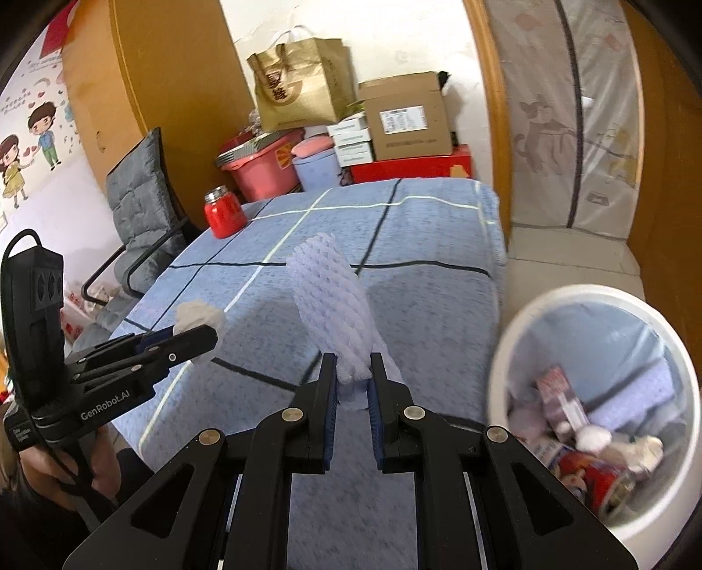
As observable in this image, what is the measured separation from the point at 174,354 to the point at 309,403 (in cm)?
11.1

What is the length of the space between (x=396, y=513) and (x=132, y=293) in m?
0.625

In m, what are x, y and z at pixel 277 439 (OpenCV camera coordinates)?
(-0.019, 0.039, 0.063)

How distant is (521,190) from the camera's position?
101.1cm

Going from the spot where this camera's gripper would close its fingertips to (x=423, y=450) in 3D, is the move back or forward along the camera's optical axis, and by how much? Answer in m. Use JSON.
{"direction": "back", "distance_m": 0.069}

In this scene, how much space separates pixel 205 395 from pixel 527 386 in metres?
0.335

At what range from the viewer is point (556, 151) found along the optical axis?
0.790 m

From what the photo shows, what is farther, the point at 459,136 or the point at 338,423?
the point at 459,136

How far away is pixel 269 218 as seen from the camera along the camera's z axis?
0.518m

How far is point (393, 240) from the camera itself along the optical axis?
0.335m

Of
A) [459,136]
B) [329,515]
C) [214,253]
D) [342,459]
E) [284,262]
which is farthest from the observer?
[459,136]

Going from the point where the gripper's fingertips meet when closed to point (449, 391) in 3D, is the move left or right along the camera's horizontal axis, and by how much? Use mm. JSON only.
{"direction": "right", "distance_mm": 70}

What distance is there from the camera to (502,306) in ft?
0.802

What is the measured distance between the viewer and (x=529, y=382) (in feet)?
0.777

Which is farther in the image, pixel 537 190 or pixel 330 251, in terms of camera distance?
pixel 537 190

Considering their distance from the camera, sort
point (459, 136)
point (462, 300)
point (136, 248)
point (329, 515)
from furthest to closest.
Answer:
point (459, 136) > point (136, 248) > point (462, 300) > point (329, 515)

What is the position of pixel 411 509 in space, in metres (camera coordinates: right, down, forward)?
(0.037, 0.129, 0.121)

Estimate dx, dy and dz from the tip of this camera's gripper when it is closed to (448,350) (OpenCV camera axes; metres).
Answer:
(0.077, 0.008, 0.071)

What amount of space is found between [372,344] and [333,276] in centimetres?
4.7

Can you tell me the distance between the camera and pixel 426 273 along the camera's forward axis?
0.269 m

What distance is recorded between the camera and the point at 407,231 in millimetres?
339

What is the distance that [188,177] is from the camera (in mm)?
744

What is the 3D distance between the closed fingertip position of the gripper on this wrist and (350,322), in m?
0.024

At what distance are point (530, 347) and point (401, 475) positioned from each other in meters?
0.169

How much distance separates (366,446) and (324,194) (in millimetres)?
492

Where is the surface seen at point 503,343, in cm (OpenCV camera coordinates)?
(12.3, 3.8, 18.8)

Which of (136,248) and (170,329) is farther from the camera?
(136,248)
